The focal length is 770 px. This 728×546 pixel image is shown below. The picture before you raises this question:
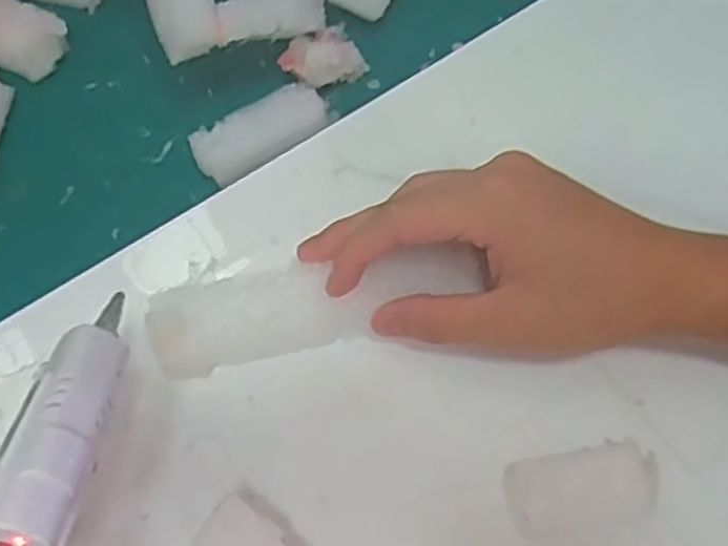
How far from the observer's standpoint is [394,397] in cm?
32.5

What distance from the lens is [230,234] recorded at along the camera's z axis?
35.9 centimetres

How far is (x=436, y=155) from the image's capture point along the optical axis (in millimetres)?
374

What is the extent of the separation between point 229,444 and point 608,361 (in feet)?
0.536

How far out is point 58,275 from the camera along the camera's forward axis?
14.44 inches

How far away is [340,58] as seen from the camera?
386mm

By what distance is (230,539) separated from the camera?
0.283 meters

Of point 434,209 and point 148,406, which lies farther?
point 148,406

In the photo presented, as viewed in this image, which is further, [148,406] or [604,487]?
[148,406]

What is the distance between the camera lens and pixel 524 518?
11.62 inches

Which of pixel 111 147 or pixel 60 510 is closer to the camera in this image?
pixel 60 510

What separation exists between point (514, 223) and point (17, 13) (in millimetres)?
287

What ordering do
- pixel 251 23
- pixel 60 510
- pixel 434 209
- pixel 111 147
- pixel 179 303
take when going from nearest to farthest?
pixel 60 510 → pixel 434 209 → pixel 179 303 → pixel 251 23 → pixel 111 147

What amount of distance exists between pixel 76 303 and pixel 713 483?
28.1 centimetres

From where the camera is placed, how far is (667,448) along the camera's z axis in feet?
1.019

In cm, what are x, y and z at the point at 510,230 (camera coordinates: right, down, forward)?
(5.4, -1.6, 28.0)

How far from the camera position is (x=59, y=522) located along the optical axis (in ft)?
0.739

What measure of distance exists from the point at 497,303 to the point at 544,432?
0.062 m

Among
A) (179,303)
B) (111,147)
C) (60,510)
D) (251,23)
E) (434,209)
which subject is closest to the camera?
(60,510)

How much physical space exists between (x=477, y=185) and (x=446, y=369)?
84mm

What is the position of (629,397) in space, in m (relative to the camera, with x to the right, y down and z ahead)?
(0.111, 0.052, 0.319)

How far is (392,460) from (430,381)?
37 millimetres

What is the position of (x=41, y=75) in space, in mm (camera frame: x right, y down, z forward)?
(-171, -105, 410)
